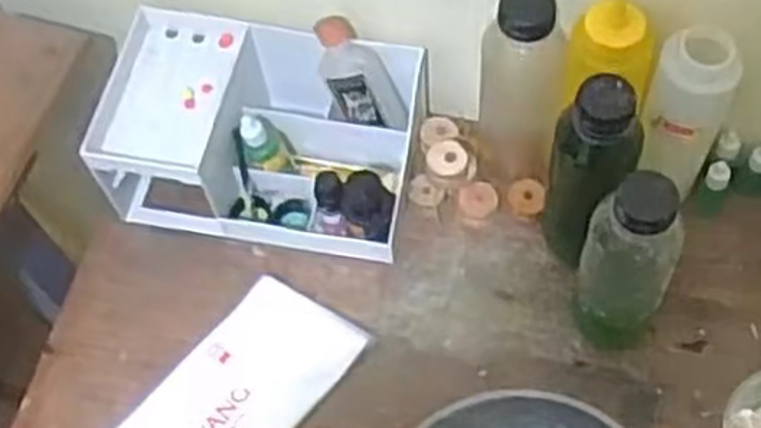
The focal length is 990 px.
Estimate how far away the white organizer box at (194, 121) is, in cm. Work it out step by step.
Endpoints: (97, 108), (411, 157)
True size ≈ 25.5 cm
Size in the image = √((411 - 97)² + (157 - 108)²) = 318 px
Depth = focal length · true size / size in the image = 990 · 25.5 / 318 = 79.4 cm
